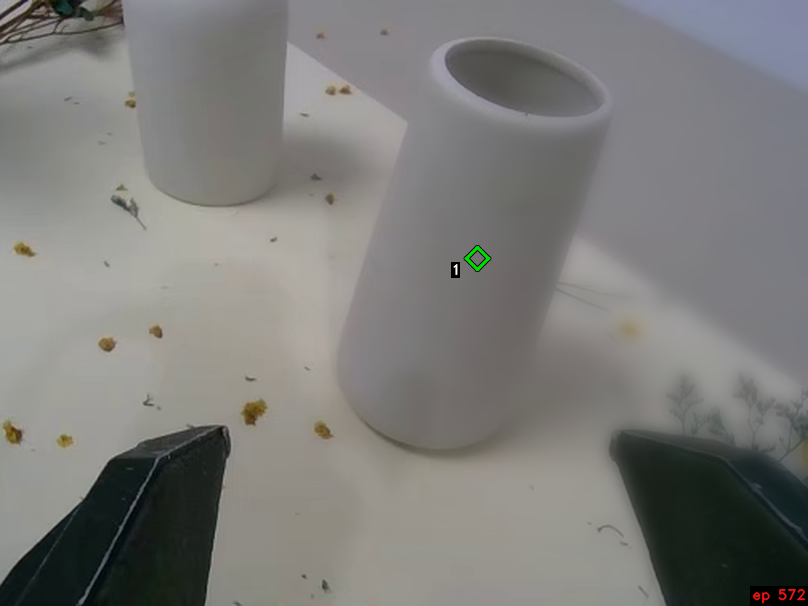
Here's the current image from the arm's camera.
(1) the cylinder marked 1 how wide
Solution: Around 6.4 centimeters, I'd say.
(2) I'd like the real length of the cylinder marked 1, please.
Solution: Looks like 14.7 centimeters.
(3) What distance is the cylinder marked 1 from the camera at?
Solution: Approximately 19.5 centimeters.
